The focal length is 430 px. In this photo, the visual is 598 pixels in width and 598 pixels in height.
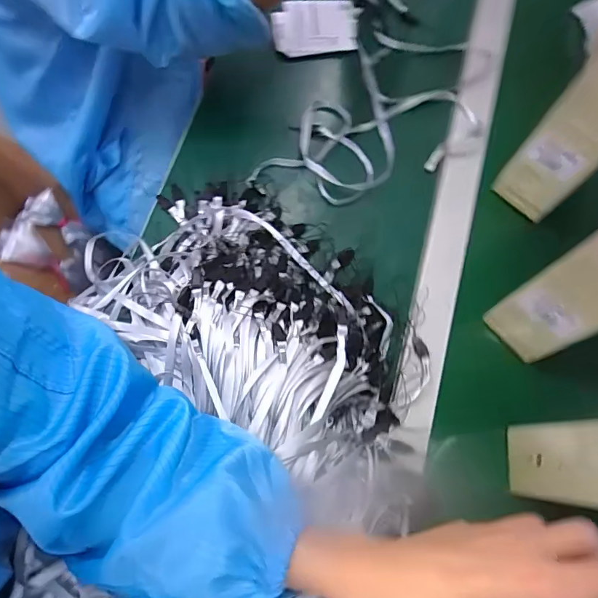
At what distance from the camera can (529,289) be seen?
16.18 inches

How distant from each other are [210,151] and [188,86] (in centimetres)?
15.4

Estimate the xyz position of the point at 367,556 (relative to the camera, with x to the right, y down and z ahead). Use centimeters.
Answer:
(3.8, 14.9, 24.3)

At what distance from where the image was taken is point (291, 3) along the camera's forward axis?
59.8 centimetres

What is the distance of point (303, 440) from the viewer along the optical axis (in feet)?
1.113

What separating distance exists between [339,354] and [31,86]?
0.630 m

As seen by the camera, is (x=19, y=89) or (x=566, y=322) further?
(x=19, y=89)

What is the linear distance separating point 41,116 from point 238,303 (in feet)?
1.836

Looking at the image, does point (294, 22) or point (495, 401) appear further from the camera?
point (294, 22)

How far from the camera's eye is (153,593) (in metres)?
0.248

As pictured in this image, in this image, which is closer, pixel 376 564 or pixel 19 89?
pixel 376 564

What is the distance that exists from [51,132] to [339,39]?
1.499 feet

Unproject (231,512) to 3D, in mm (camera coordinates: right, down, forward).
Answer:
(-40, 126, 239)

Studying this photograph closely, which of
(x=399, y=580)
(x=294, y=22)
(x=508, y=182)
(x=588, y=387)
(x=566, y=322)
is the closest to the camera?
(x=399, y=580)

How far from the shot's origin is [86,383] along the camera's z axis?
0.288 m

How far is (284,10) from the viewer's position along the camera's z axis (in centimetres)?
59.6

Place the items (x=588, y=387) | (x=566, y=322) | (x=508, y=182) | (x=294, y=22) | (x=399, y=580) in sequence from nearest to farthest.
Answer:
(x=399, y=580) < (x=566, y=322) < (x=588, y=387) < (x=508, y=182) < (x=294, y=22)

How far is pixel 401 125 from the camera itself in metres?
0.568

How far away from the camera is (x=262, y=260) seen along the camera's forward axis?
1.410 ft

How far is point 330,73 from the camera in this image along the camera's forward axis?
60.5cm

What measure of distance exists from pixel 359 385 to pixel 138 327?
0.208 metres

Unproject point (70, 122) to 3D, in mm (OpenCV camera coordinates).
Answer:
(-350, -267, 635)

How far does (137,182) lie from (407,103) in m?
0.386
